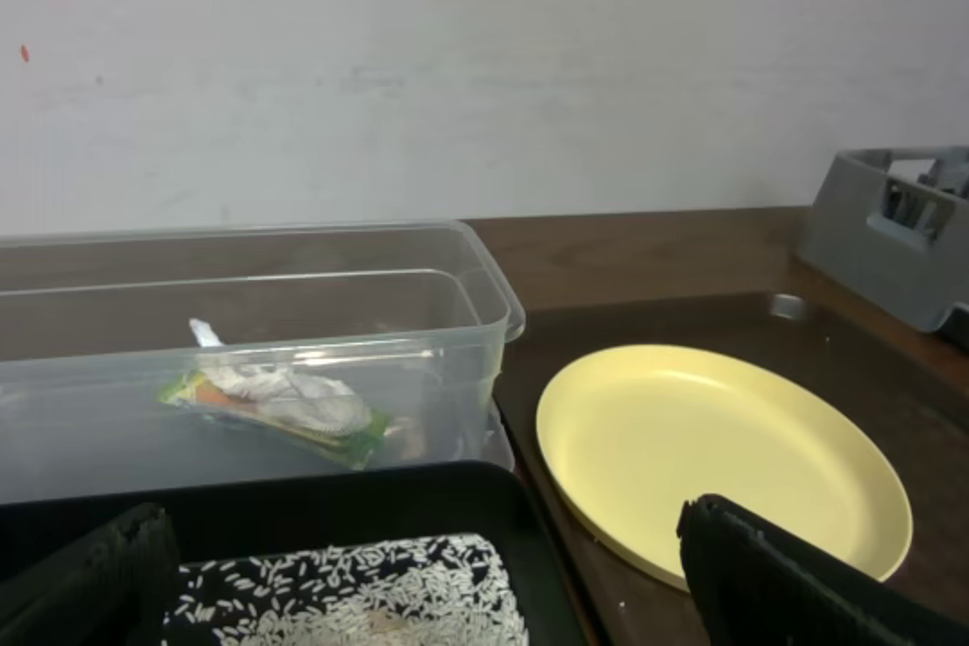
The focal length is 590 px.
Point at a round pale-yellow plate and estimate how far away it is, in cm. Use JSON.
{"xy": [673, 424], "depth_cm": 35.2}
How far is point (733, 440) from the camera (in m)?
0.341
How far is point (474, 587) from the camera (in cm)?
25.9
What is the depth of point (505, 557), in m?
0.271
